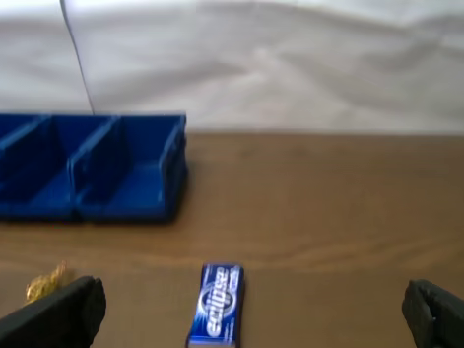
Question: Ignoring the half of the frame that the blue tray near column 128, row 164 is missing from, which half remains to look at, left or right?
Answer: left

Question: If I pad the canvas so the blue tray near column 128, row 164 ends up centred, which side needs no padding, right or left?
Answer: right

